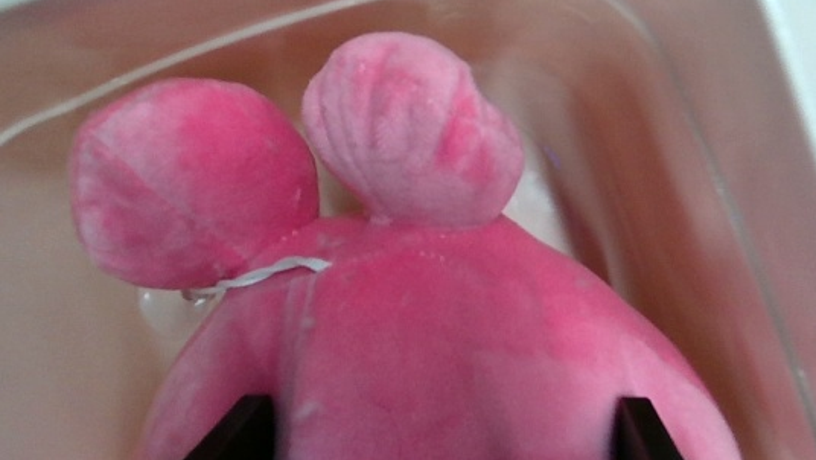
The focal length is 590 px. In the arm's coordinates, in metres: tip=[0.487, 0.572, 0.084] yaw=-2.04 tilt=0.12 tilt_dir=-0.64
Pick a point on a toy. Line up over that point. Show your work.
Toy: pixel (443, 363)
Going straight down, the gripper lands at: (452, 411)
Error right in the picture ≈ -0.001 m
Error up in the picture ≈ 0.019 m
Picture right, in the arm's axes = (cos(yaw), sin(yaw)) = (cos(-2.04), sin(-2.04)) = (-0.452, -0.892)
Picture up, in the arm's axes = (-sin(yaw), cos(yaw)) = (0.892, -0.452)
Move = error right · picture right + error up · picture up = -0.001 · (-0.452, -0.892) + 0.019 · (0.892, -0.452) = (0.017, -0.008) m
Target = tip + move = (0.487, 0.572) + (0.017, -0.008) = (0.504, 0.564) m
Distance to move = √(0.017² + (-0.008)²) = 0.019 m
Lined up already (within 0.02 m)? 0.019 < 0.02, so yes
